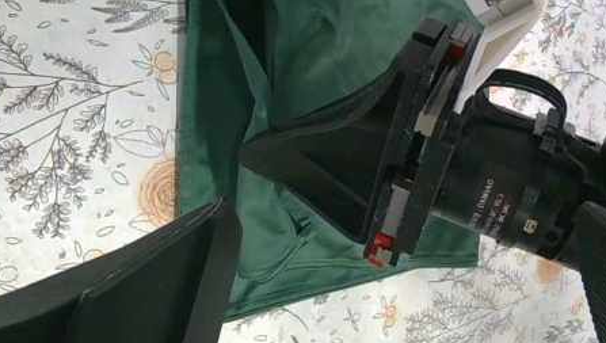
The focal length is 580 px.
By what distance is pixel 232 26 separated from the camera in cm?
32.4

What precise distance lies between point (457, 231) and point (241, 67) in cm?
20.3

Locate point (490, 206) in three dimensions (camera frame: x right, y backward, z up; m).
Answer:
(0.078, -0.234, -0.015)

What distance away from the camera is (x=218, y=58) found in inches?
13.22

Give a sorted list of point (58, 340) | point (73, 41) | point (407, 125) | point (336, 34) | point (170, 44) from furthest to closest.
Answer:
point (336, 34)
point (170, 44)
point (73, 41)
point (407, 125)
point (58, 340)

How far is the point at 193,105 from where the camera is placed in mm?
334

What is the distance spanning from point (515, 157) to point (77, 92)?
0.213 meters

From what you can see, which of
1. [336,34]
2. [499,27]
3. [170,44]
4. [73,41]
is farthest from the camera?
[336,34]

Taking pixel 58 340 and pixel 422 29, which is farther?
pixel 422 29

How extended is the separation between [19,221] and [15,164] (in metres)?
0.027

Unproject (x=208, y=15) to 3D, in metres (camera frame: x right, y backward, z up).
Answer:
(-0.050, -0.327, 0.085)

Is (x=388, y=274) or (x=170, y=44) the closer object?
(x=170, y=44)

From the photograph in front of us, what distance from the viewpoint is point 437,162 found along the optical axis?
22.0cm

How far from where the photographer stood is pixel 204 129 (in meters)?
0.339

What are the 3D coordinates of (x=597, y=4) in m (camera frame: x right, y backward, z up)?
(0.286, -0.520, 0.163)

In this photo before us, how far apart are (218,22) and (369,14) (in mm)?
105

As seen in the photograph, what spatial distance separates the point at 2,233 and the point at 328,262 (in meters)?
0.183

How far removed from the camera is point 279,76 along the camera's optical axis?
1.144 ft

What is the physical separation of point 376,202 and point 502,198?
0.183 feet

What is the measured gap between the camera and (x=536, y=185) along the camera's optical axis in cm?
22.4

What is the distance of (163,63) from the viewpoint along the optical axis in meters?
0.326

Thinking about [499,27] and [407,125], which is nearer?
[499,27]

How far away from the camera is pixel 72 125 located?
30.9cm
